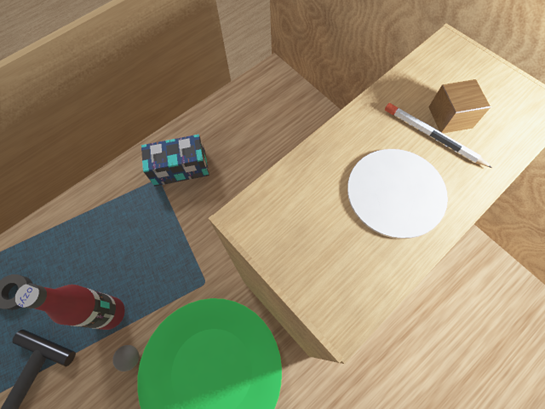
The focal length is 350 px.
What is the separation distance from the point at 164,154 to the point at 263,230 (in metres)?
0.445

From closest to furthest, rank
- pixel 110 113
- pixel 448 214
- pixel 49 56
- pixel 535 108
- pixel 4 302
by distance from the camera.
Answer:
1. pixel 448 214
2. pixel 535 108
3. pixel 4 302
4. pixel 49 56
5. pixel 110 113

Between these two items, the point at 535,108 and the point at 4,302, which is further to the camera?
the point at 4,302

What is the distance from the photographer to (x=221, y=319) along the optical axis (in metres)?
0.641

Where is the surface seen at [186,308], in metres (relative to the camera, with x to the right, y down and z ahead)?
(-0.160, 0.193, 0.639)

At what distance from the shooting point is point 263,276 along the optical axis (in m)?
0.324

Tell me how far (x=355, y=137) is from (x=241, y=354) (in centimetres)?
44.5

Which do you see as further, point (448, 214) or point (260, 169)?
point (260, 169)

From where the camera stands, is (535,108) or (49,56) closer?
(535,108)

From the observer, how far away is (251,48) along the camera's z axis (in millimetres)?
2108

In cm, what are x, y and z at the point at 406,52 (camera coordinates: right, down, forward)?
(22.3, -25.2, 57.5)

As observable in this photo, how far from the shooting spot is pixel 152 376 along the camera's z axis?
60.3 centimetres

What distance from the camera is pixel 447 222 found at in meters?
0.340

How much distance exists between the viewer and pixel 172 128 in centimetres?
82.2

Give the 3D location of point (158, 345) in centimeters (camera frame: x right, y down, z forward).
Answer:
(-20.4, 25.2, 62.1)

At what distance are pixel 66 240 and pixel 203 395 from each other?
1.371ft

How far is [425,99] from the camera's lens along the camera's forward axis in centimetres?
39.9

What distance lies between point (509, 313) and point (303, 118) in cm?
57.6

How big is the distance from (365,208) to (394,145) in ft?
0.280

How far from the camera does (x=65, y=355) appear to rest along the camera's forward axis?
0.609m

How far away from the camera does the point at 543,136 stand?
376 millimetres

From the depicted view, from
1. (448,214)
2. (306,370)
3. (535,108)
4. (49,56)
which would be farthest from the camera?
(49,56)

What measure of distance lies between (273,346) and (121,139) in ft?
2.908
